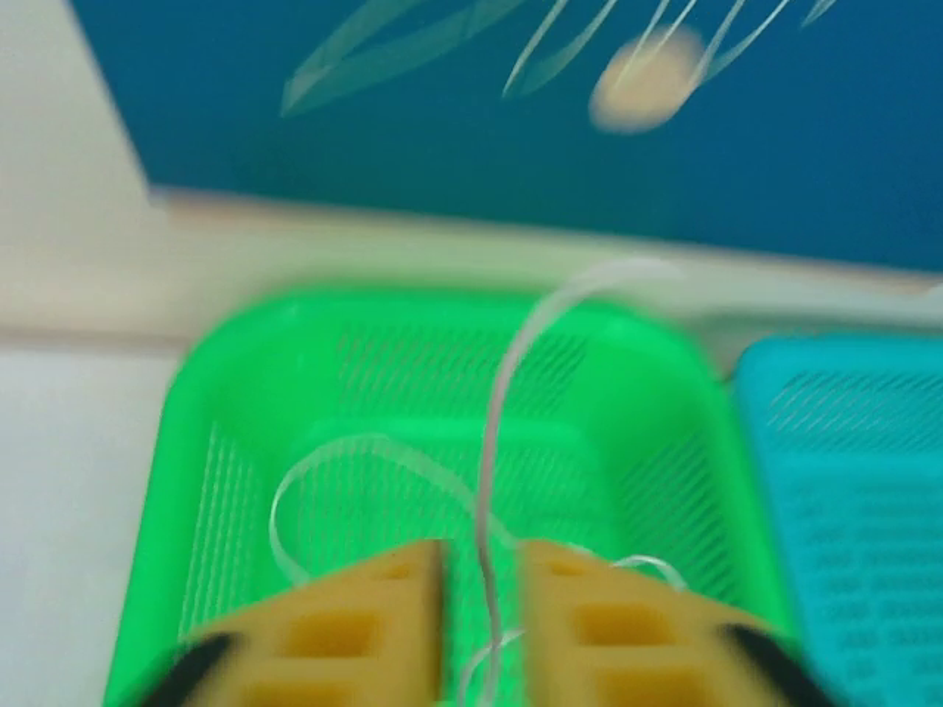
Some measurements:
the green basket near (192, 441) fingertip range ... 18.9 centimeters
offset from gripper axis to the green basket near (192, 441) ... 11.9 centimeters left; 6.6 centimeters down
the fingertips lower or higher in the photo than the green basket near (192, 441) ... lower
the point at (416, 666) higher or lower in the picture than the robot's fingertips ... lower
